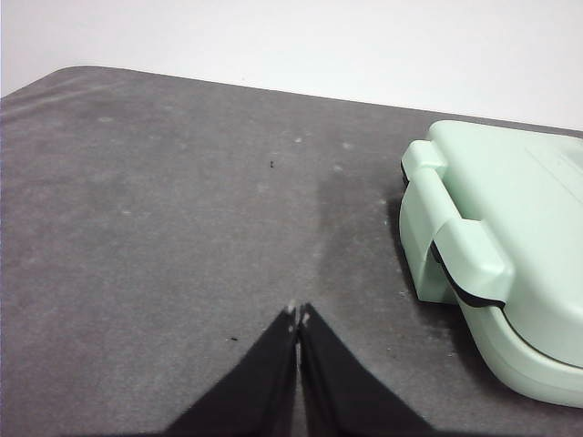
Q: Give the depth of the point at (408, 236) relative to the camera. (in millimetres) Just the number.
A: 323
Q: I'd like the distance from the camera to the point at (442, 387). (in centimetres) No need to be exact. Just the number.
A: 24
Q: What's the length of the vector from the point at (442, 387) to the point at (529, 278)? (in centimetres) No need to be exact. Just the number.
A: 8
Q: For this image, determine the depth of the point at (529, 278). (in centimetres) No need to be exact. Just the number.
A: 21
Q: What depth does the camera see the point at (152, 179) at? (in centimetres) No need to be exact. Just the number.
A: 40
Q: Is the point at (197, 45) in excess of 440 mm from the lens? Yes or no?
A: Yes.
